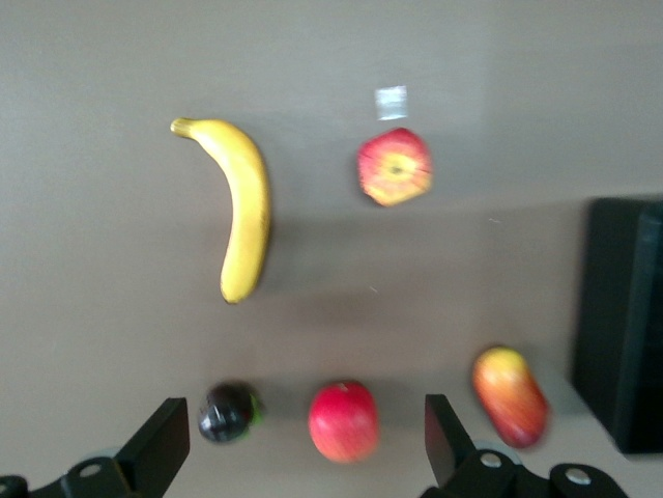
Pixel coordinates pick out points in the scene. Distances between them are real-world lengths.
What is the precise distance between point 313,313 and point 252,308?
68 millimetres

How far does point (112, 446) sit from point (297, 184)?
397mm

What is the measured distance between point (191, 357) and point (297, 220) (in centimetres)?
20.3

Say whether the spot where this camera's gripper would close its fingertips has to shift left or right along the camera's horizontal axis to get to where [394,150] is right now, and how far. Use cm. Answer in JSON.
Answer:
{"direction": "right", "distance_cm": 6.2}

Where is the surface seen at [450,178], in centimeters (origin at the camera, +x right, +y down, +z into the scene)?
(11.7, -7.6, 40.8)

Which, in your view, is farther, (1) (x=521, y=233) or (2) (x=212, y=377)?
(2) (x=212, y=377)

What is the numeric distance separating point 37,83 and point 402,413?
521 mm

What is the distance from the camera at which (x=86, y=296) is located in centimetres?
44.4

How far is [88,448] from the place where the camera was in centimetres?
49.2

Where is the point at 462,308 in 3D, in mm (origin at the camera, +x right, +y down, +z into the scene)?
(141, 61, 441)

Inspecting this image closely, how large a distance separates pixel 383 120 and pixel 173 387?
0.38 m

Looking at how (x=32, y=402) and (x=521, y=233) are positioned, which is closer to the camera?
(x=521, y=233)

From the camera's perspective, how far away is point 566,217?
41.6 centimetres

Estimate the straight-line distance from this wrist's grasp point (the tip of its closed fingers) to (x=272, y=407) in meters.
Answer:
0.34

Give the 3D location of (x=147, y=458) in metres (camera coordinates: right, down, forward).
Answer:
(-0.055, 0.060, 0.117)

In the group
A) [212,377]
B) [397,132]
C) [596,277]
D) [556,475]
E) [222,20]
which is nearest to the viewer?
[556,475]

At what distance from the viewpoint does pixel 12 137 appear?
1.322ft

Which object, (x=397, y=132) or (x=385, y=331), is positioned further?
(x=385, y=331)

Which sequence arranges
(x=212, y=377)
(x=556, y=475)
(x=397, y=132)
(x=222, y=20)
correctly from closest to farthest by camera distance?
(x=556, y=475) → (x=397, y=132) → (x=222, y=20) → (x=212, y=377)

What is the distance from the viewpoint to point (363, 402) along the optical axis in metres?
0.43

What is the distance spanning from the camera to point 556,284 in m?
0.43

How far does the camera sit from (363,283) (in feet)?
1.43

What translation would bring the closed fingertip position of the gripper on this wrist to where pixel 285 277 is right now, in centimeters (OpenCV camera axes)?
(-4.3, -3.6, 27.2)

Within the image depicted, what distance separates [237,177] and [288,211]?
65mm

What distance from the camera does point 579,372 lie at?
1.401 feet

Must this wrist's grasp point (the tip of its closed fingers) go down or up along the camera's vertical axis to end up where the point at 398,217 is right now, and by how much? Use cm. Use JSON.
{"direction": "up", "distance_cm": 10.0}

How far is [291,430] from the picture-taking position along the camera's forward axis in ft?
1.58
